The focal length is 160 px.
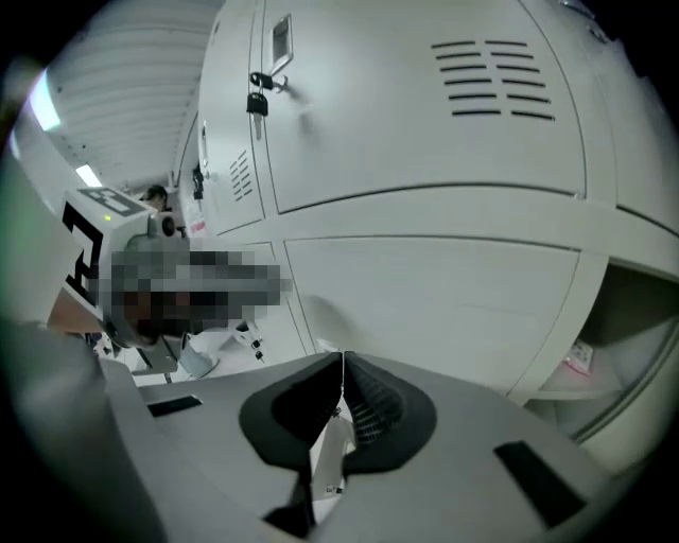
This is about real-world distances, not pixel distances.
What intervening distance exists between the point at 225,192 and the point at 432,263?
0.36 meters

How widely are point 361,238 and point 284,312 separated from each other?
21.2 centimetres

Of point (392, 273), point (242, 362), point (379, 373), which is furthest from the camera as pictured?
point (242, 362)

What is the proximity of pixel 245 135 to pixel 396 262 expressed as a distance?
265 millimetres

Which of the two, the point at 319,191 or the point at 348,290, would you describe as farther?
the point at 348,290

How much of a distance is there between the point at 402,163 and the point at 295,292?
0.20 m

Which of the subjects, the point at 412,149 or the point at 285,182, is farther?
the point at 285,182

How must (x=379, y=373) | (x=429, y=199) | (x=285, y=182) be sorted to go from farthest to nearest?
(x=285, y=182), (x=429, y=199), (x=379, y=373)

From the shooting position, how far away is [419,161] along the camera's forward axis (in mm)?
90

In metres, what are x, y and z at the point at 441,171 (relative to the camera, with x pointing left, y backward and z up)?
(-0.065, -0.085, 0.067)

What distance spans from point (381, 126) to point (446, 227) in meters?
0.09

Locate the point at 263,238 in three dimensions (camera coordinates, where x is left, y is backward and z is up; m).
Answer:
(0.119, -0.226, 0.053)

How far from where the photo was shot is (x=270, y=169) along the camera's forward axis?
0.17 meters

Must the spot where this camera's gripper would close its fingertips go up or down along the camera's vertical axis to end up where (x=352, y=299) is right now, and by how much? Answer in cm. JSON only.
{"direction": "up", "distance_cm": 2.4}

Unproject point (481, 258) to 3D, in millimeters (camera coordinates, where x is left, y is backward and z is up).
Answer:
(-96, -91, 11)

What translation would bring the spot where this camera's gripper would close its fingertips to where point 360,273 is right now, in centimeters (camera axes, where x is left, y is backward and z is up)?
(-2.4, -4.7, 5.3)

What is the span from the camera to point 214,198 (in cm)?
29.0

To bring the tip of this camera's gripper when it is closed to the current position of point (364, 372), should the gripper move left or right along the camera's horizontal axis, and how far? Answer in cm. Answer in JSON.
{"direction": "right", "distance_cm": 1.9}

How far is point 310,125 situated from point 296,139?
2.1 centimetres

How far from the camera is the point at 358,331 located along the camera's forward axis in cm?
18.9

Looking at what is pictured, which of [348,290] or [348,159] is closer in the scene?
[348,159]

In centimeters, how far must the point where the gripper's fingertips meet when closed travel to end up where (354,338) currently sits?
9.9

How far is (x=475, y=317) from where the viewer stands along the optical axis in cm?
10.6

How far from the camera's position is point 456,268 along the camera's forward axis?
0.10 m

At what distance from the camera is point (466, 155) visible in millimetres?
72

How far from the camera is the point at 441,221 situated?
0.10 meters

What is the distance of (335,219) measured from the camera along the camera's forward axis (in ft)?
0.48
